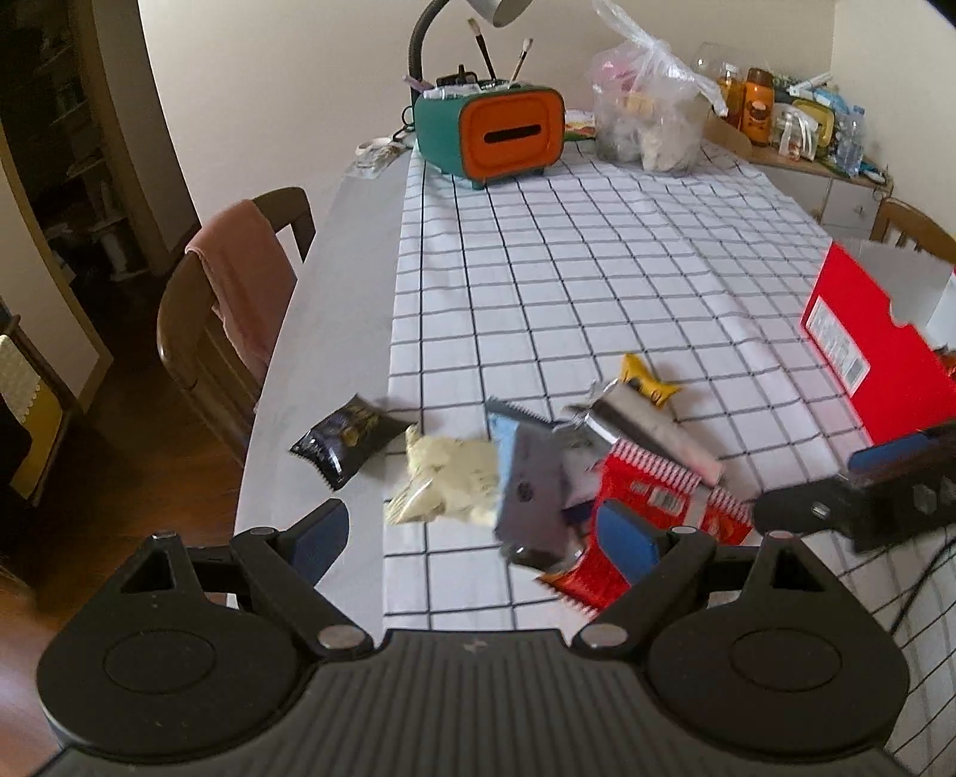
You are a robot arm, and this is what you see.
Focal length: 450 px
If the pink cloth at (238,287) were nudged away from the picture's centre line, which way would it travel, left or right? Left
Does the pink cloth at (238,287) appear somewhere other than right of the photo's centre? Yes
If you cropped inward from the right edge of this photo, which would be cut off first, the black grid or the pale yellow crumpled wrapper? The black grid
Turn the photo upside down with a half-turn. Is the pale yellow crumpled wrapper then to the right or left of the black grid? Right
